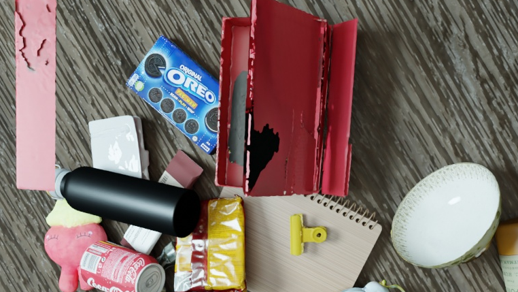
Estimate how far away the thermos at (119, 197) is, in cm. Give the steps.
Opposite edges: (55, 184), (199, 216)
Real span across the line of sight ≈ 19.1 cm
Apparent span = √((199 − 55)² + (216 − 184)²) = 148 px
Focal length ≈ 620 px
Distance from the camera = focal length × real span / apparent span = 620 × 19.1 / 148 = 80.0 cm
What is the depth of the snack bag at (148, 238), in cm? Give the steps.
Opposite edges: (190, 158), (132, 249)
Real span across the line of sight ≈ 14.6 cm
Apparent span = √((190 − 132)² + (249 − 158)²) = 108 px
Distance from the camera = focal length × real span / apparent span = 620 × 14.6 / 108 = 83.8 cm
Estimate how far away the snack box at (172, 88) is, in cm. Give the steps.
Opposite edges: (130, 75), (215, 148)
Real span across the line of sight ≈ 14.9 cm
Apparent span = √((215 − 130)² + (148 − 75)²) = 112 px
Distance from the camera = focal length × real span / apparent span = 620 × 14.9 / 112 = 82.5 cm
